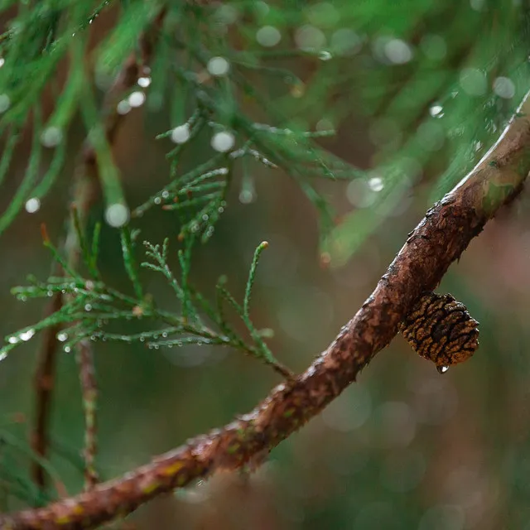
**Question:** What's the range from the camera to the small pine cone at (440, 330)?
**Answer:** about 10 in

